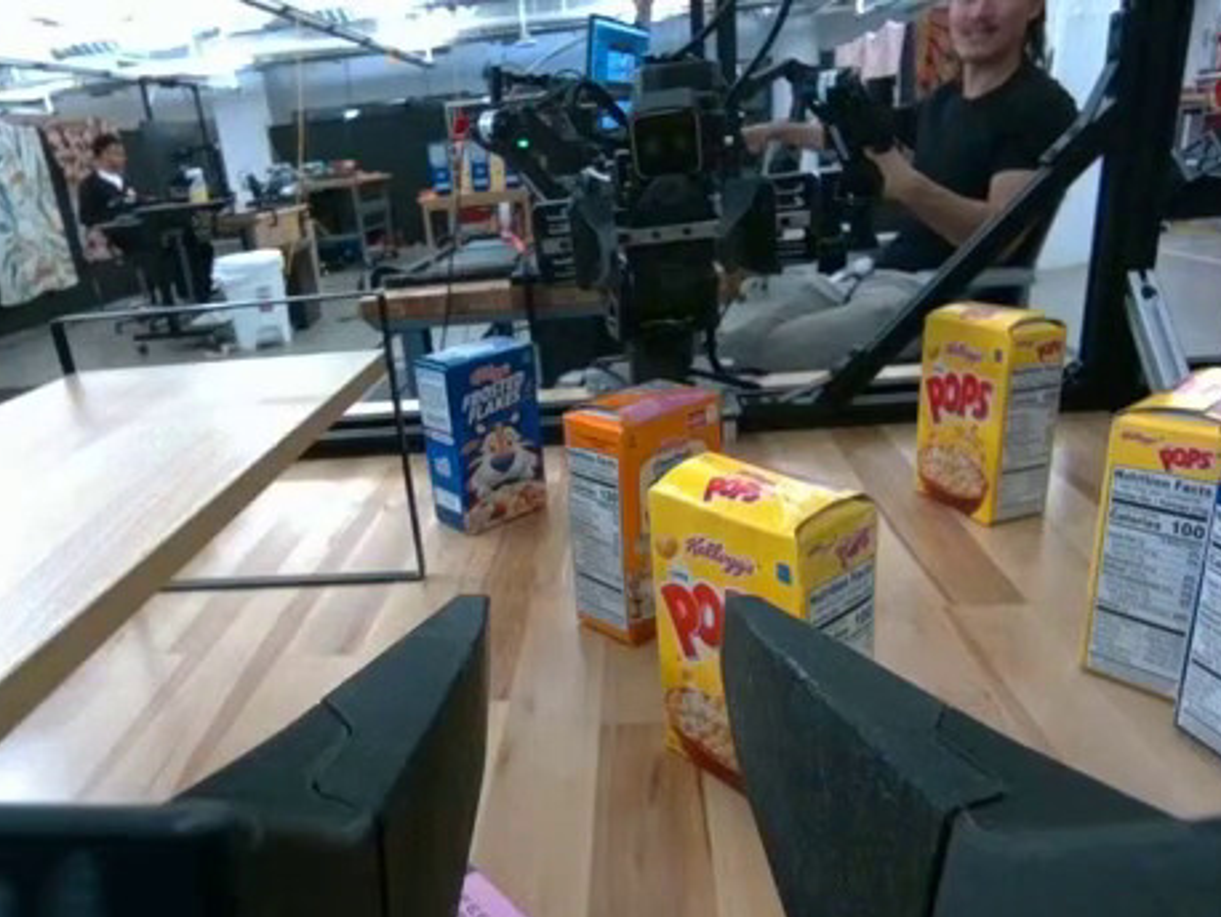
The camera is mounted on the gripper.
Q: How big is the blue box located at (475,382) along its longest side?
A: 13 cm
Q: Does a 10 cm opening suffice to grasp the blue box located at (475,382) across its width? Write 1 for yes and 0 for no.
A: 1
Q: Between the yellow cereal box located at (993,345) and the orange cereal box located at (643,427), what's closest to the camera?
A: The orange cereal box
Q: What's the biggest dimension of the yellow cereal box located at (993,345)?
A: 13 cm
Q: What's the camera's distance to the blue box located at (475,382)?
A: 57 cm
